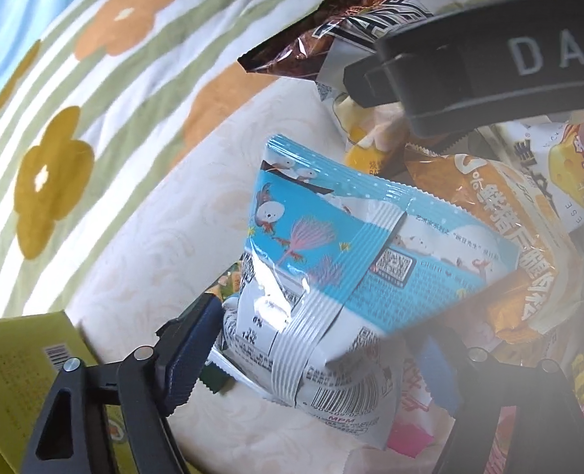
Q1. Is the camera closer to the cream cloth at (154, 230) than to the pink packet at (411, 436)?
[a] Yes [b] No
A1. [b]

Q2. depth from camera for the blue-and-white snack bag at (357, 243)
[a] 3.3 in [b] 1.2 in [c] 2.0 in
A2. [a]

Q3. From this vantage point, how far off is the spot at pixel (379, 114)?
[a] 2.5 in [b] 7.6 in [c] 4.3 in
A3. [c]

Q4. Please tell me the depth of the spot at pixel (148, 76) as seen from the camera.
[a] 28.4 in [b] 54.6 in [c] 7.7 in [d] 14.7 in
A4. [d]

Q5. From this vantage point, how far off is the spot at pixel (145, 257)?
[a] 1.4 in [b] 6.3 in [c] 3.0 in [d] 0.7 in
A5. [b]

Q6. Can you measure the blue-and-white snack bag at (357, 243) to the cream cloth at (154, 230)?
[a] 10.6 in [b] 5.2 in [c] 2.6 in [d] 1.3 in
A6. [b]

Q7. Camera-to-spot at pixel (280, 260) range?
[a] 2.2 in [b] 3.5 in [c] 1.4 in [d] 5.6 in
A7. [b]

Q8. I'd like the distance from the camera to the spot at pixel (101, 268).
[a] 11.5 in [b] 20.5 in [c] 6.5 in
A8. [c]

